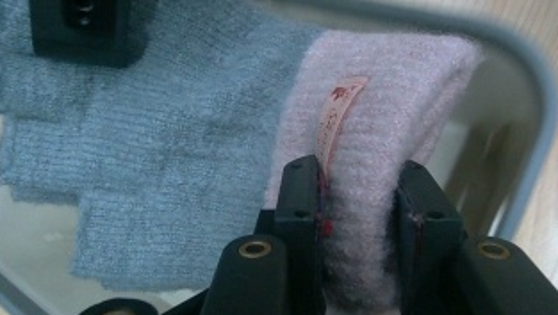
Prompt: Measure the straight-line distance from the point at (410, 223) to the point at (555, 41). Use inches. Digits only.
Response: 7.8

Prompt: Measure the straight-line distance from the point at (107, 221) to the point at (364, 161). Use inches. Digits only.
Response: 3.2

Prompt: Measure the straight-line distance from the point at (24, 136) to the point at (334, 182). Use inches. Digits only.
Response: 3.6

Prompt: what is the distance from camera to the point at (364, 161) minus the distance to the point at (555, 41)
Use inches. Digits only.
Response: -4.5

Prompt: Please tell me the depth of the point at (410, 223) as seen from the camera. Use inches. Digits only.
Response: 2.9

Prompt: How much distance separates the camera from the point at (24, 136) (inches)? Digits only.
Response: 4.7

